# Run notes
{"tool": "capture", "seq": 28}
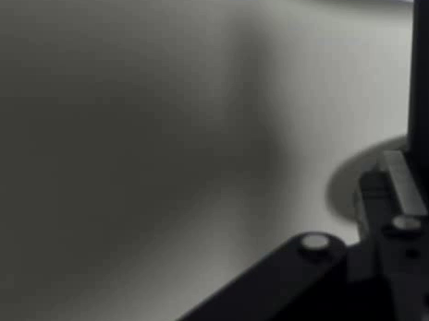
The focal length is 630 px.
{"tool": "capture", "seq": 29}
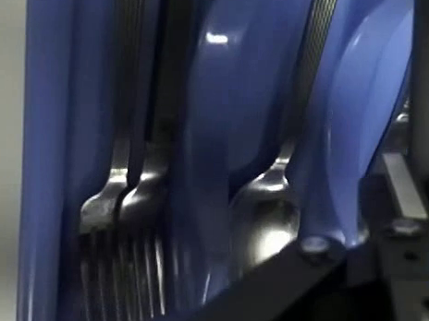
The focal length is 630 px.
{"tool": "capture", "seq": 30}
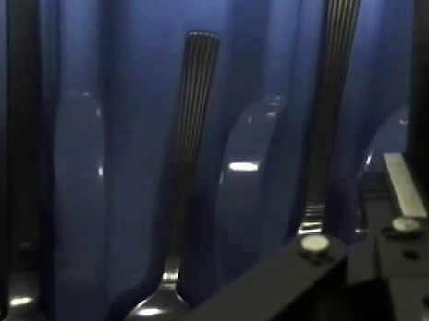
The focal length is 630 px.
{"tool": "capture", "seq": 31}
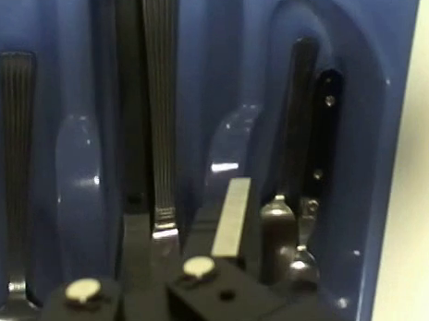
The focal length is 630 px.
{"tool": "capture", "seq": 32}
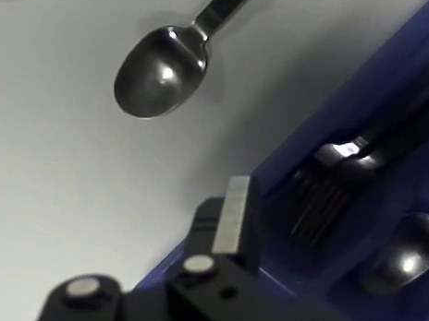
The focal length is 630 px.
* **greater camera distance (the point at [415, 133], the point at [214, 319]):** The point at [415, 133]
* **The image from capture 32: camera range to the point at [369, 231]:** 0.352 meters
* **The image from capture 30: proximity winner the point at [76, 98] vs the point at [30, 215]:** The point at [76, 98]
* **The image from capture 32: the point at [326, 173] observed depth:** 0.368 meters
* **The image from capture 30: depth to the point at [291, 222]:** 0.297 meters
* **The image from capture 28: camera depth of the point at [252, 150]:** 0.264 meters
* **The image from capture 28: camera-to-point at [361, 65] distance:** 0.248 meters
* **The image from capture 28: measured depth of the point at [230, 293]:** 0.109 meters
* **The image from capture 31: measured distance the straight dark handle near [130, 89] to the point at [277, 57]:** 0.061 meters
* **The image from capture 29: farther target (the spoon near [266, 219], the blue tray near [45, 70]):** The spoon
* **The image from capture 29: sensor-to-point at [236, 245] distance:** 0.285 meters
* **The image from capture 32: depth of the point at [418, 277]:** 0.381 meters
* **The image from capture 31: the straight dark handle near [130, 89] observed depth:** 0.260 meters
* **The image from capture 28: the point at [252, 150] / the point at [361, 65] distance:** 0.057 meters
